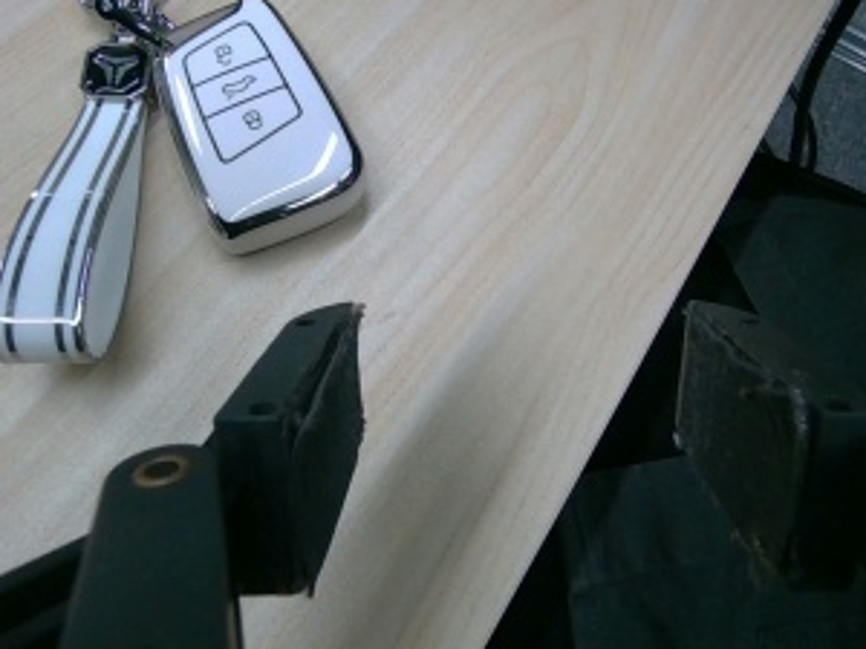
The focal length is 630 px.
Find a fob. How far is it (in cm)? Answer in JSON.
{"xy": [267, 145], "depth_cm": 14.9}
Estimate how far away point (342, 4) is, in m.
0.189
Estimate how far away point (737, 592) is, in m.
0.207
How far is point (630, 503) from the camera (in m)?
0.221
